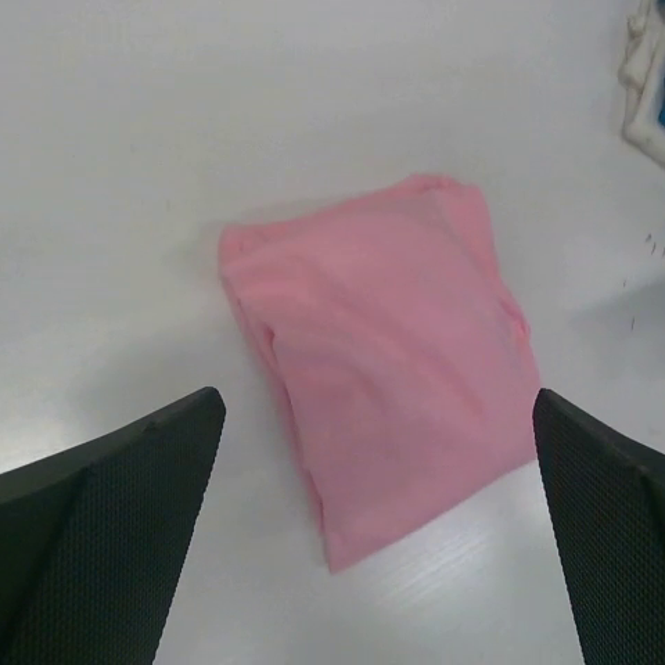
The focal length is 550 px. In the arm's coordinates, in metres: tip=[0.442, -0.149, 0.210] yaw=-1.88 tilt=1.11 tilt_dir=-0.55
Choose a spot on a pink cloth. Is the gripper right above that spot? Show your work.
Pink cloth: pixel (378, 315)
Where the gripper would land: (242, 416)
Error right in the picture ≈ 0.067 m
Error up in the picture ≈ 0.059 m
Picture right, in the arm's axes = (cos(yaw), sin(yaw)) = (cos(-1.88), sin(-1.88)) = (-0.304, -0.953)
Picture up, in the arm's axes = (-sin(yaw), cos(yaw)) = (0.953, -0.304)
Move = error right × picture right + error up × picture up = 0.067 × (-0.304, -0.953) + 0.059 × (0.953, -0.304) = (0.036, -0.082) m
Target = tip + move = (0.442, -0.149) + (0.036, -0.082) = (0.478, -0.231) m
Distance to move = √(0.036² + (-0.082)²) = 0.090 m
Lined up (within 0.02 m)? 0.090 ≥ 0.02, so no
